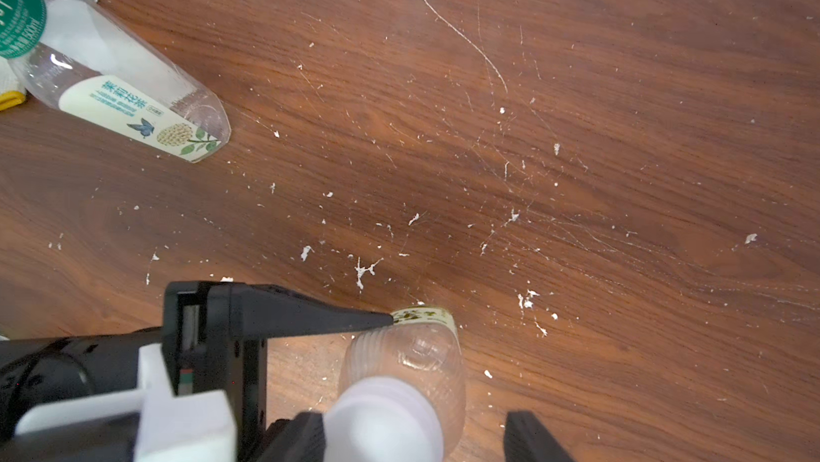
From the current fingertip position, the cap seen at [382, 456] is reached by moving 0.6cm to the left, 0.8cm down and 0.2cm back.
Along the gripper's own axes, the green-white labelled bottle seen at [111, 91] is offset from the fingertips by 20.2cm to the left, 6.9cm up and 18.5cm forward.
